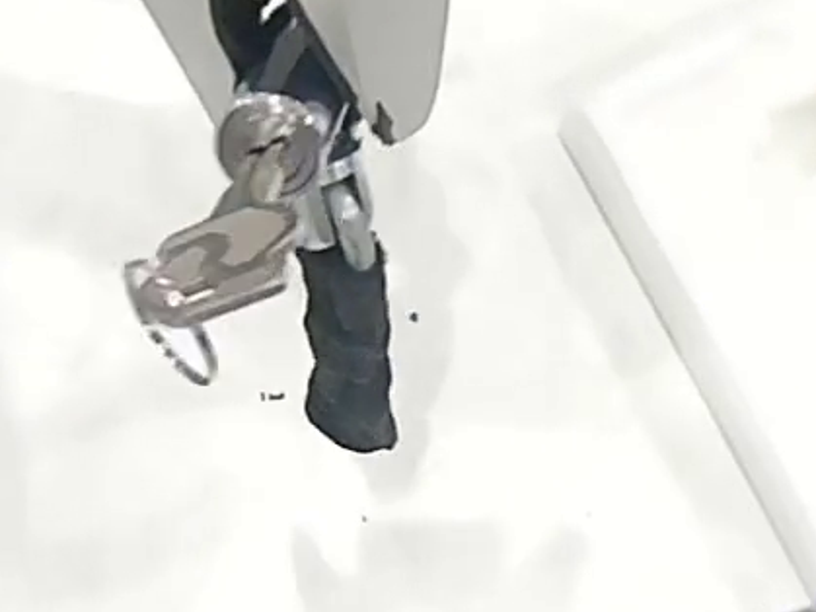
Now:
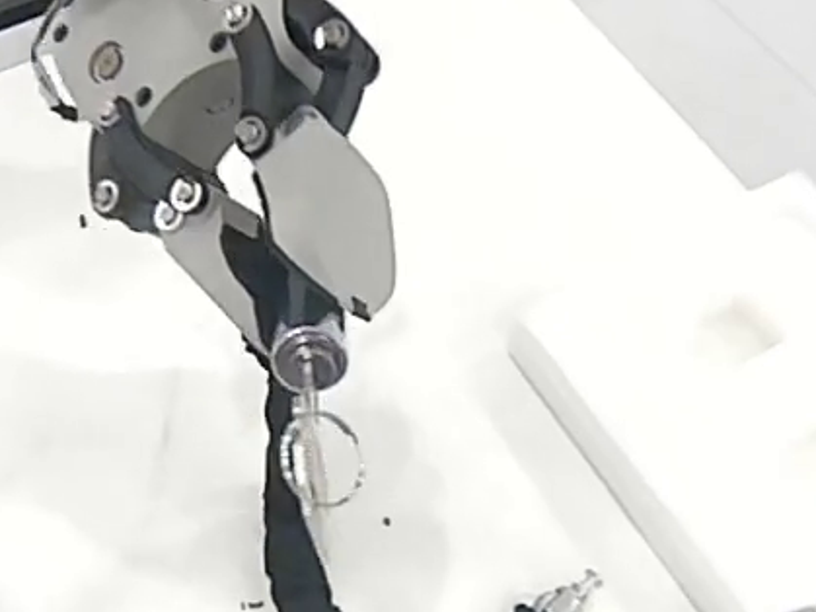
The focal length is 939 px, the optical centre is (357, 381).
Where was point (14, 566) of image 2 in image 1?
[28, 340]
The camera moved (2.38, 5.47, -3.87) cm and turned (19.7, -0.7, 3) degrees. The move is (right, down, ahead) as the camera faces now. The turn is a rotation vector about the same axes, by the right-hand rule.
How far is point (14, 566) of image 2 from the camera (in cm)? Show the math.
Same point in image 1: (28, 340)
Lens distortion: small
Corrected for the turn = (28, 340) rotated by (-19.7, 0.7, -3) degrees = (32, 689)
Parallax in y = 689 − 566 = 123 px
Pixels from centre = 689 − 381 = 308 px
Depth = (focal length × move down − pixels from centre × move ahead) ÷ parallax = (939 × 5.47 − 308 × (-3.87)) ÷ 123 = (5136.33 − (-1191.96)) ÷ 123 = 6328.29 ÷ 123 = 51.4 cm
